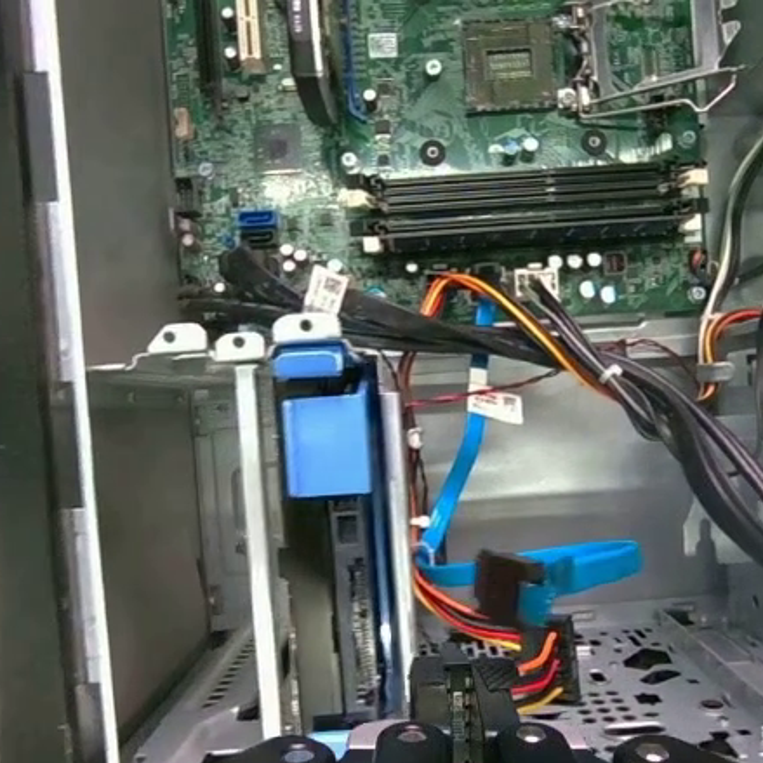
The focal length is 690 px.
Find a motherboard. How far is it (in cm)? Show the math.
Position in the image: (393, 143)
Edge pixels: (174, 159), (701, 159)
Apparent size = 701 - 174 = 527 px
Physical size ≈ 24.4 cm
Depth = focal length * physical size / apparent size = 690 * 24.4 / 527 = 31.9 cm
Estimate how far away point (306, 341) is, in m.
0.180
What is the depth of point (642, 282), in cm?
32.1
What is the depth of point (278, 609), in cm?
18.9
